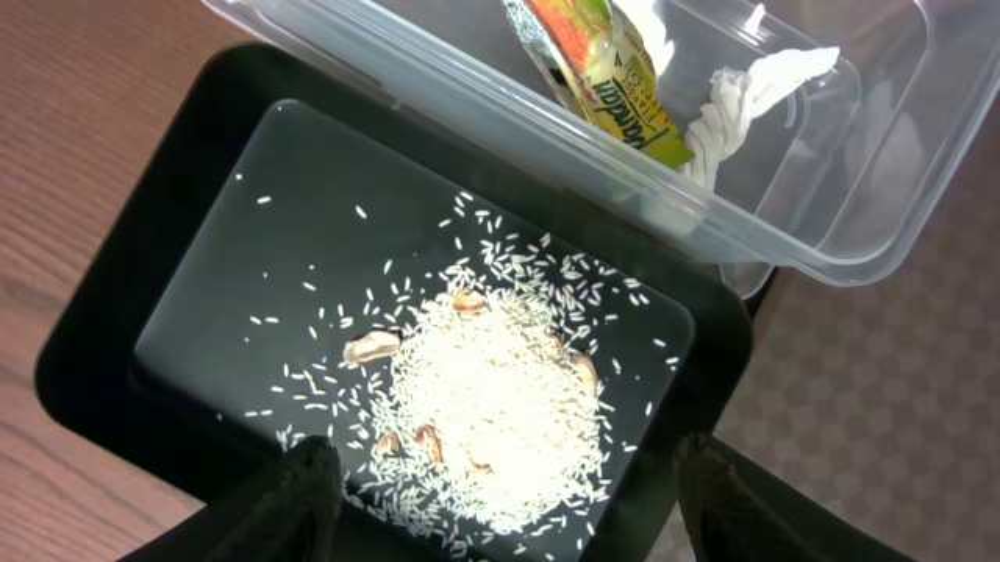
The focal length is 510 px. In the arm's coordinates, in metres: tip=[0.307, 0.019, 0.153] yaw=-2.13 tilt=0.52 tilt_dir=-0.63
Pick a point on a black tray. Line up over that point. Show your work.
Black tray: pixel (136, 406)
Spot straight below the gripper: (489, 369)
Offset right in the picture ≈ -0.175 m
Offset up in the picture ≈ -0.021 m
Picture right, in the arm's axes = (cos(yaw), sin(yaw)) = (cos(-2.13), sin(-2.13)) = (-0.531, -0.848)
Picture up, in the arm's axes = (-sin(yaw), cos(yaw)) = (0.848, -0.531)
Move = offset right × picture right + offset up × picture up = -0.175 × (-0.531, -0.848) + (-0.021) × (0.848, -0.531) = (0.075, 0.160) m
Goal = tip + move = (0.307, 0.019) + (0.075, 0.160) = (0.382, 0.179) m
Length of the move = √(0.075² + 0.160²) = 0.177 m
Already lined up (within 0.02 m)? 0.177 ≥ 0.02, so no
